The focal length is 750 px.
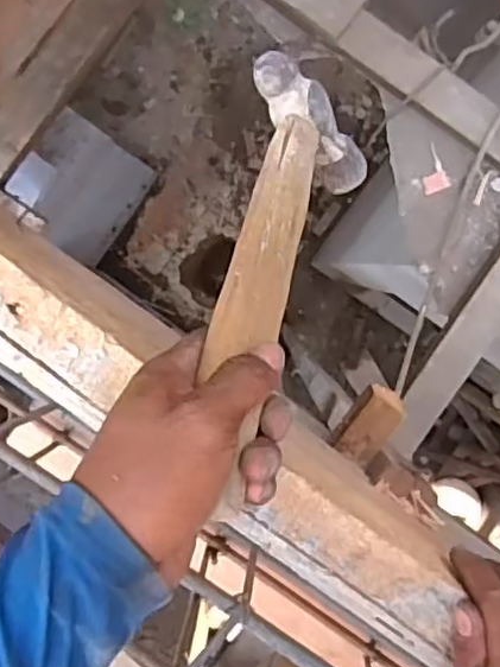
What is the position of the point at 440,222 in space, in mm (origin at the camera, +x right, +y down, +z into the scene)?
(272, -160, 1057)

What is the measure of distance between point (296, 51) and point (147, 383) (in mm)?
862

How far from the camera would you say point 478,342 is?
1.007 metres

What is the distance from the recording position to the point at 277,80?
456 mm

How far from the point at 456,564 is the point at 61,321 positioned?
26.6 cm

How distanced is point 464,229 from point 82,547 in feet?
2.891

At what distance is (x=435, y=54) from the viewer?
1.037 m

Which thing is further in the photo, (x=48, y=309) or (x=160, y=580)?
(x=48, y=309)

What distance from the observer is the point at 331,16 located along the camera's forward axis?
3.240 ft

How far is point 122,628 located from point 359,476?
1.382 feet

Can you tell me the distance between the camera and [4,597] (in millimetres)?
282

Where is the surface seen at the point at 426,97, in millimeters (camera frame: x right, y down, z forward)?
(246, -328, 1015)

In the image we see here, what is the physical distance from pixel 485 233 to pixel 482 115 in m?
0.165

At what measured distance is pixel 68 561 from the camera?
0.287 meters

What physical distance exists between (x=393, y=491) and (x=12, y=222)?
16.69 inches

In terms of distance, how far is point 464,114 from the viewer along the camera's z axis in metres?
1.005

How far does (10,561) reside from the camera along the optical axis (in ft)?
0.938

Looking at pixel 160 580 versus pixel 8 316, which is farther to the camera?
pixel 8 316

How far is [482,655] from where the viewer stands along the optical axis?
15.96 inches

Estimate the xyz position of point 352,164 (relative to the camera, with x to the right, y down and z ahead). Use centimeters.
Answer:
(6.9, -11.5, 49.9)
